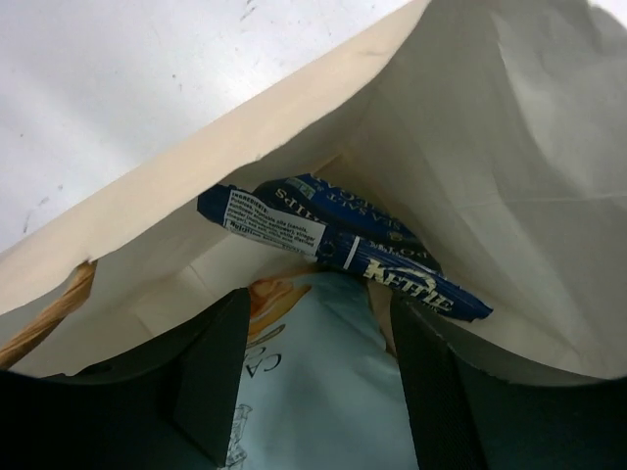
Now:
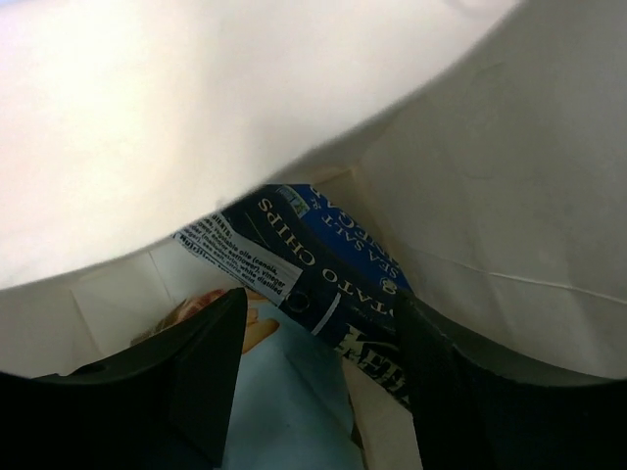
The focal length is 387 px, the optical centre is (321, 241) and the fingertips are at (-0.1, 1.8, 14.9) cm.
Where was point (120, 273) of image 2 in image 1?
[169, 290]
